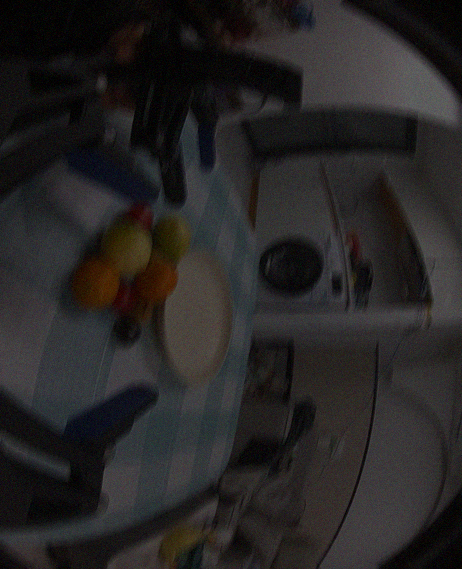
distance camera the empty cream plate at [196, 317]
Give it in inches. I'd estimate 13.1 inches.
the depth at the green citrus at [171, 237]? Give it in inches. It's about 8.8 inches away.
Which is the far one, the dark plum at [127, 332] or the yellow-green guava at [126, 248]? The farther one is the dark plum.
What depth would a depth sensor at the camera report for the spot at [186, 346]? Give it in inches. It's roughly 12.0 inches from the lens.
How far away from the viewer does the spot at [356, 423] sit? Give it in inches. It's 48.8 inches away.
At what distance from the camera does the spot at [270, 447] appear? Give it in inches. That's 35.2 inches.
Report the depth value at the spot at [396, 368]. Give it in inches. Close to 49.6 inches.
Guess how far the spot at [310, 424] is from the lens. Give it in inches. I'd estimate 38.6 inches.
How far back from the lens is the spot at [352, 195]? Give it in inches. 84.2 inches from the camera.
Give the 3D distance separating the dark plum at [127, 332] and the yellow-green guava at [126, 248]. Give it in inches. Around 3.1 inches.
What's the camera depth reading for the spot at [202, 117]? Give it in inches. Maybe 6.7 inches.
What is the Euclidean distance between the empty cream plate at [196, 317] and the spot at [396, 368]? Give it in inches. 74.1 inches
